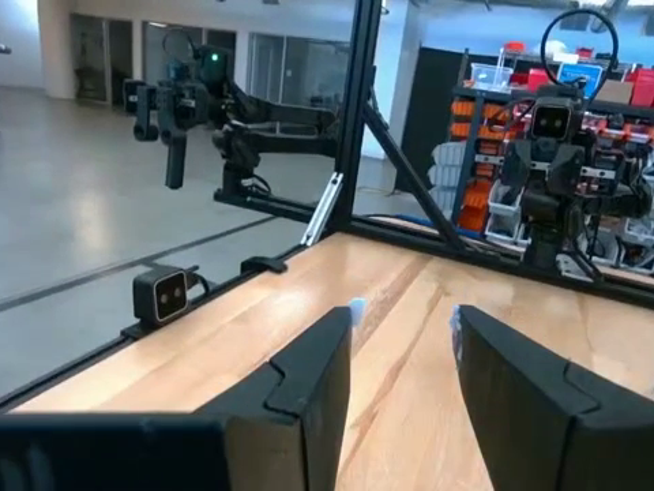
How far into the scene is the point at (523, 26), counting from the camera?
The point at (523, 26) sits about 425.9 centimetres away.
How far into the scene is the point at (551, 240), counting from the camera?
The point at (551, 240) sits about 68.0 centimetres away.
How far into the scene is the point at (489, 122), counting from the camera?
The point at (489, 122) sits about 257.5 centimetres away.
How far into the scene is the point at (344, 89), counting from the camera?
The point at (344, 89) sits about 76.9 centimetres away.
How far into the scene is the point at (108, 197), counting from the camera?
The point at (108, 197) sits about 380.1 centimetres away.
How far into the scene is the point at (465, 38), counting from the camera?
The point at (465, 38) sits about 449.8 centimetres away.
